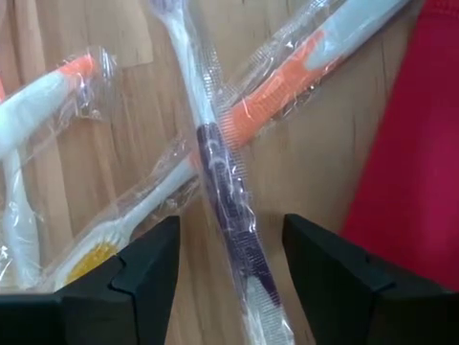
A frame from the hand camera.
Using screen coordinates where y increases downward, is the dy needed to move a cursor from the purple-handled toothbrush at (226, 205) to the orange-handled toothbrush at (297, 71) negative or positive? negative
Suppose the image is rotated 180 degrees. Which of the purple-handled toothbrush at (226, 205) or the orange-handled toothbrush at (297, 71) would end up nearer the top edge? the purple-handled toothbrush
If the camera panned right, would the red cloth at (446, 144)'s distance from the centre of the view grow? no
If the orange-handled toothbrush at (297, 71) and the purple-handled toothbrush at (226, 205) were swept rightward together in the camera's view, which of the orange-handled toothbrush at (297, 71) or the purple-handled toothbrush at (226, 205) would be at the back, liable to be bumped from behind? the purple-handled toothbrush
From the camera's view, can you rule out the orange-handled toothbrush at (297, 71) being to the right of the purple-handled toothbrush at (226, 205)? no
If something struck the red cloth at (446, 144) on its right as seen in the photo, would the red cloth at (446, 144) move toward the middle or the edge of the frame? the middle
